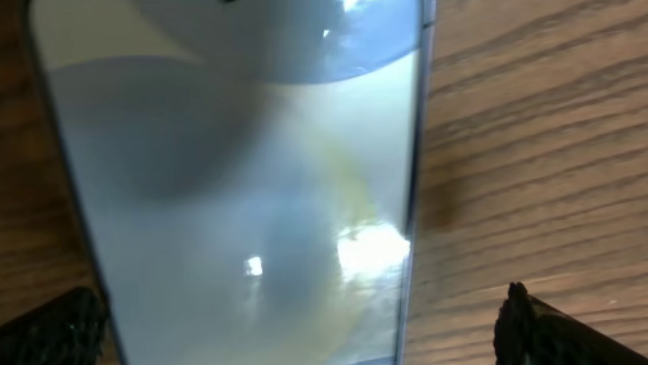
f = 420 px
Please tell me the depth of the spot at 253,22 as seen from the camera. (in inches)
~3.0 inches
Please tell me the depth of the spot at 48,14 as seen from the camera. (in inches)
~2.8 inches
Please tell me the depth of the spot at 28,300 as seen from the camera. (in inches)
~4.1 inches
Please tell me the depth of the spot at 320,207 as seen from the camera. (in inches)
~3.7 inches
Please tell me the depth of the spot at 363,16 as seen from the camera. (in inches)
~3.0 inches
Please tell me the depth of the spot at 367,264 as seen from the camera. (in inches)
~4.1 inches
